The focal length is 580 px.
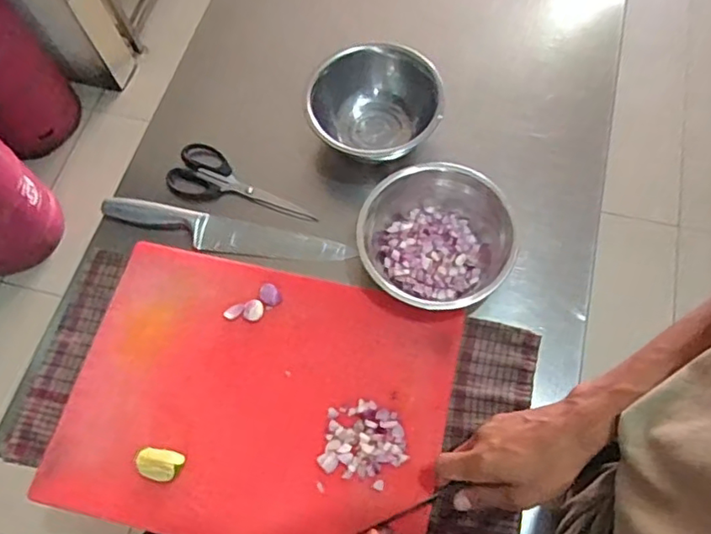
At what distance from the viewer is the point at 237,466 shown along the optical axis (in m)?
0.586

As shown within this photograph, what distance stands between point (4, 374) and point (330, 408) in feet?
4.205

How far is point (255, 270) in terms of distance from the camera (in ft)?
2.187

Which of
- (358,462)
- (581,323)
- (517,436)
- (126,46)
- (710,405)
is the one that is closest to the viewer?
(710,405)

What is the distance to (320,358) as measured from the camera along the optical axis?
624 mm

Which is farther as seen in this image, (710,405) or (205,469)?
(205,469)

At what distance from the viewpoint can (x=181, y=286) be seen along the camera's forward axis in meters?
0.665

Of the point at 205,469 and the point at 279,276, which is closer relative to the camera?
the point at 205,469

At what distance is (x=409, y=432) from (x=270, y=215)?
0.310 m

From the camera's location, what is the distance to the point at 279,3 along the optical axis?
3.205ft

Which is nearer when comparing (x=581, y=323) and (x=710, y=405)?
(x=710, y=405)

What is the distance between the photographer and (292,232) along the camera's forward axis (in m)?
0.710

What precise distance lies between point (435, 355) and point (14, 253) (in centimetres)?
137.6

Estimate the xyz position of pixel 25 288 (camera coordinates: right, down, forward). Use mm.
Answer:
(-887, 59, 1615)

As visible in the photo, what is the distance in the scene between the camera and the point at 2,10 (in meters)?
1.542

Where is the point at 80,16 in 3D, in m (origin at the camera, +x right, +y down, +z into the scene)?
(-0.763, -0.696, 1.674)

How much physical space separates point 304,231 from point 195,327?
16.9cm

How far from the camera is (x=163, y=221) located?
717 mm

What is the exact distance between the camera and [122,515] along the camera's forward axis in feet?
1.855

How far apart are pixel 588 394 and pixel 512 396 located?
137mm

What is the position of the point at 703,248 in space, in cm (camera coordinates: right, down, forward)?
(97.9, -5.3, 159.9)

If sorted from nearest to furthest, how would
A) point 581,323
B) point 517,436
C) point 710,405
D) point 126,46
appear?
point 710,405 → point 517,436 → point 581,323 → point 126,46

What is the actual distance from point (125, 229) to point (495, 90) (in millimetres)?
502
